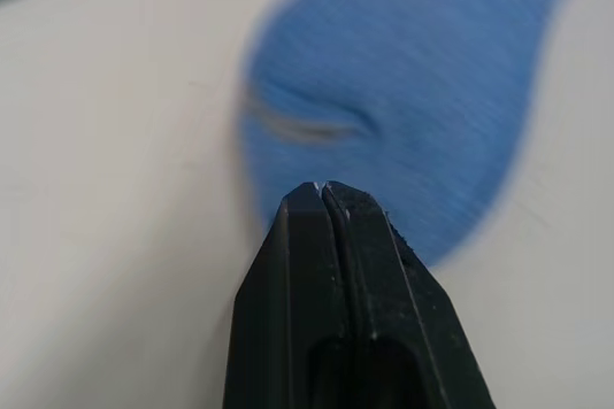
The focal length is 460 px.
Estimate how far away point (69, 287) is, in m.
0.099
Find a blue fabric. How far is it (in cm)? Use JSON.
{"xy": [391, 78], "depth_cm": 12.7}
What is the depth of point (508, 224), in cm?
10.9
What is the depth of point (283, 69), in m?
0.128
